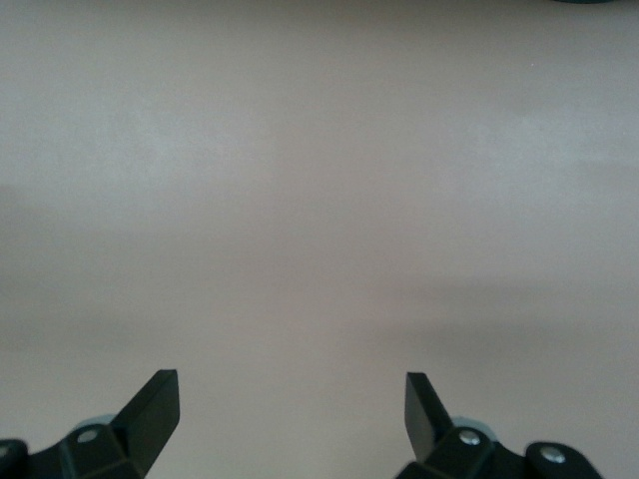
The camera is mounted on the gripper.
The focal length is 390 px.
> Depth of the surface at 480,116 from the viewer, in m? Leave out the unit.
0.556
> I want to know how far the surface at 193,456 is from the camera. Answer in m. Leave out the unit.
0.604
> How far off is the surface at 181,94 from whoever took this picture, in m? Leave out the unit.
0.550
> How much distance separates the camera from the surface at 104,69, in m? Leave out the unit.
0.546
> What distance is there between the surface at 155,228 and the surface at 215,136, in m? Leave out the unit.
0.161
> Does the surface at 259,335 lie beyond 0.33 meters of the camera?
Yes
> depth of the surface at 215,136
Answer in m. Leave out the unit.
0.556
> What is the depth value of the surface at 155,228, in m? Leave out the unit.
0.568
